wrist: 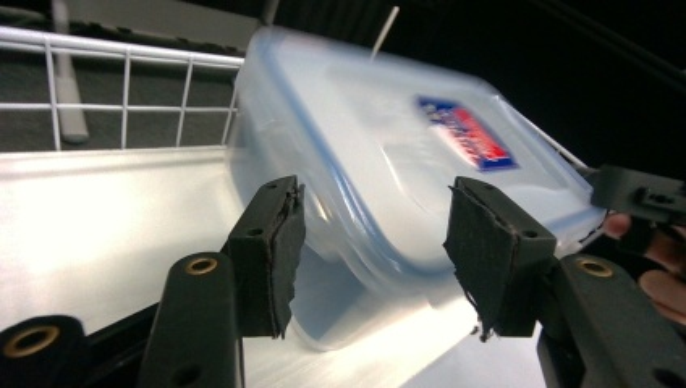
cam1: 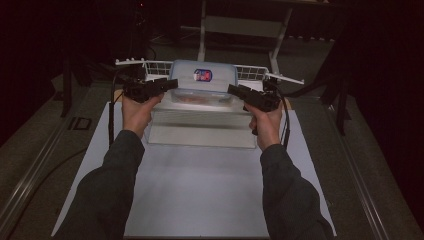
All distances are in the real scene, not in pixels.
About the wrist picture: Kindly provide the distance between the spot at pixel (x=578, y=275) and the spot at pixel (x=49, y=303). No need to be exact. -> 0.35 m
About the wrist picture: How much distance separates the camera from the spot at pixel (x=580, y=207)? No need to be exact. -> 0.22 m
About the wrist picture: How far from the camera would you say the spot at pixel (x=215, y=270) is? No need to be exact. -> 0.07 m
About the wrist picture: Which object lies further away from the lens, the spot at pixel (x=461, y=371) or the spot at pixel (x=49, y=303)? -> The spot at pixel (x=461, y=371)
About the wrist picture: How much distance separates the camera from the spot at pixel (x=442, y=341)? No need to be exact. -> 0.41 m
